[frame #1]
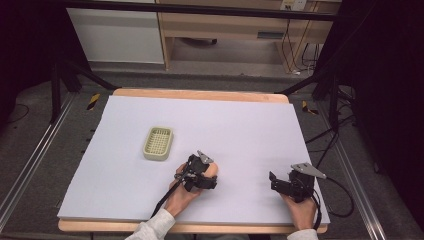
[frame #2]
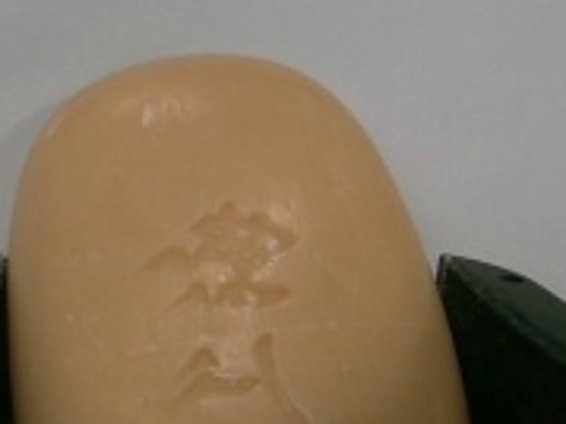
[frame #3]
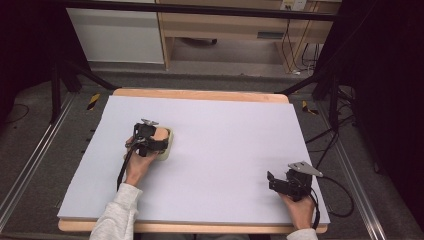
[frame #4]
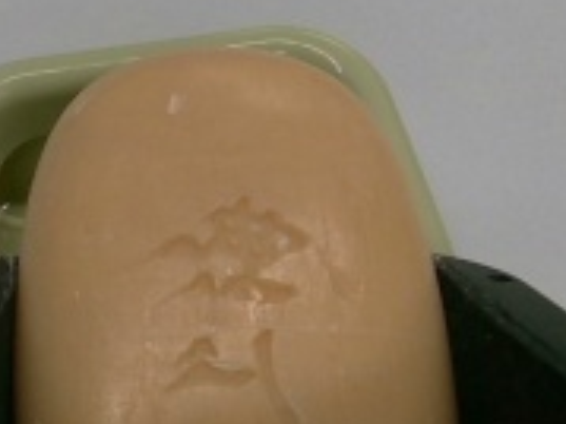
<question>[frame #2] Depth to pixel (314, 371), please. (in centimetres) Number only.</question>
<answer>7.3</answer>
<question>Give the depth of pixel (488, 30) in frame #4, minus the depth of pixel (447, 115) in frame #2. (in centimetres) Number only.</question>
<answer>5.5</answer>
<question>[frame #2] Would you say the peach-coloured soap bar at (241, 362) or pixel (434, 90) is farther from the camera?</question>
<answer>pixel (434, 90)</answer>
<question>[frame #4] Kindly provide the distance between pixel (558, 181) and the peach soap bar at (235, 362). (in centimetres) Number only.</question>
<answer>11.7</answer>
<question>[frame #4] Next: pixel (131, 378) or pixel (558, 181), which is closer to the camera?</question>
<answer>pixel (131, 378)</answer>
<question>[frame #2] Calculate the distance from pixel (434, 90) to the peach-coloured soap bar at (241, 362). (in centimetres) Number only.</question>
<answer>7.8</answer>
